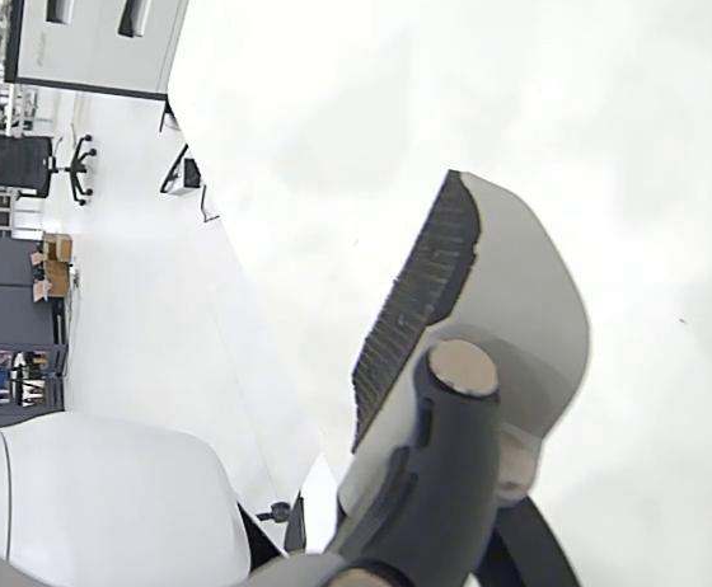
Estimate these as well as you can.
Of point x=155, y=289 and point x=604, y=398, is the latter farther from the camera?
Answer: no
I'm trying to figure out if point x=520, y=168 or point x=211, y=364 is closer to the camera. Which?
Answer: point x=520, y=168
Give me the direct distance from point x=544, y=4 to point x=645, y=304.
Answer: ~14.1 cm
I want to know how far point x=210, y=337 is from the camera.
Answer: ~259.5 cm
